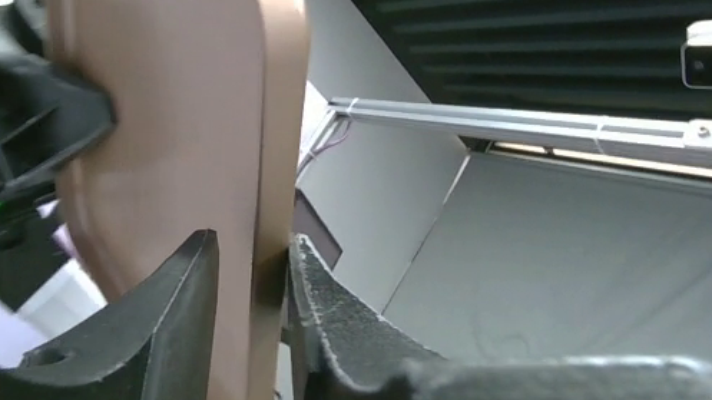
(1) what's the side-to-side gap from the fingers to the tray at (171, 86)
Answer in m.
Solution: 0.028 meters to the left
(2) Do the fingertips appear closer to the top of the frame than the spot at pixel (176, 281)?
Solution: Yes
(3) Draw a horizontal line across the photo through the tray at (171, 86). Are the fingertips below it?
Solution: Yes
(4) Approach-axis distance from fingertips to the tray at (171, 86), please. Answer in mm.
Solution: Approximately 59 millimeters
